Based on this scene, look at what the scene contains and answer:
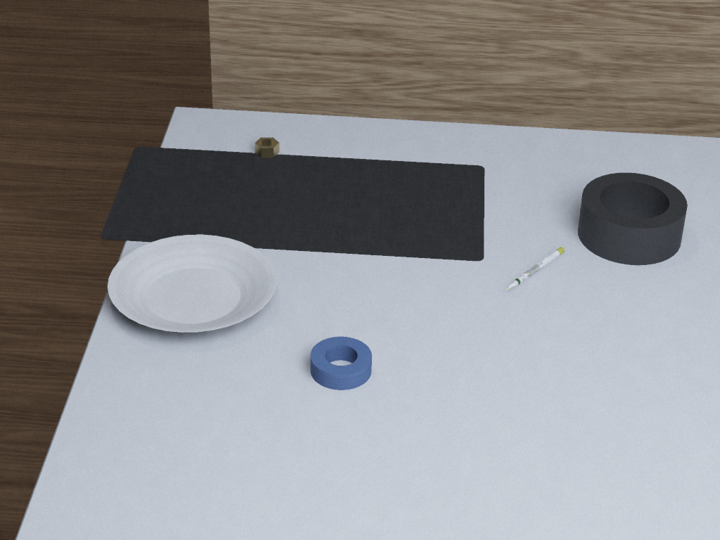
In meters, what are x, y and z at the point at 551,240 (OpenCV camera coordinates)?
(0.213, -0.032, 1.667)

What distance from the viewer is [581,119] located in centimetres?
223.4

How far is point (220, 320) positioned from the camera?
1520mm

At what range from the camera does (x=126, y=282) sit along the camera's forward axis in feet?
5.12

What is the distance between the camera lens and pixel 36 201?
325.2cm

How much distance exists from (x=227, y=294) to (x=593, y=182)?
0.43 m

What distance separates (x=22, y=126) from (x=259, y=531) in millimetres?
2399

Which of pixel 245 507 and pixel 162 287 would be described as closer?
pixel 245 507

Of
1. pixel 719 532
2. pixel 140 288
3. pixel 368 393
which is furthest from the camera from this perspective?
pixel 140 288

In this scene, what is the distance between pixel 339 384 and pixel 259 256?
21.3 cm

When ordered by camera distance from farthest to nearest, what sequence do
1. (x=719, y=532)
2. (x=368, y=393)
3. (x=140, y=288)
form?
(x=140, y=288), (x=368, y=393), (x=719, y=532)

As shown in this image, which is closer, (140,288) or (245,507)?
(245,507)

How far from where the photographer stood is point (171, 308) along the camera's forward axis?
5.063ft

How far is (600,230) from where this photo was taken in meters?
1.63

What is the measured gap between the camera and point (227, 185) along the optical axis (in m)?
1.75

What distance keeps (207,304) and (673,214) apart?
0.51 meters

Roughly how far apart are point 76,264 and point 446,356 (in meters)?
1.70

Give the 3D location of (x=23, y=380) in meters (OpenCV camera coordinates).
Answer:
(-0.618, 0.202, 2.756)

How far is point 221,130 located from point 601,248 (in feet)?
1.67

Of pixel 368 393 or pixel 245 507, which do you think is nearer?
pixel 245 507

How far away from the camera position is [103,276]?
9.934 ft

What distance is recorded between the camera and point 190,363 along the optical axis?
1.48 meters

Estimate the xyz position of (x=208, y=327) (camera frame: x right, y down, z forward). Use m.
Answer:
(-0.151, 0.057, 1.497)
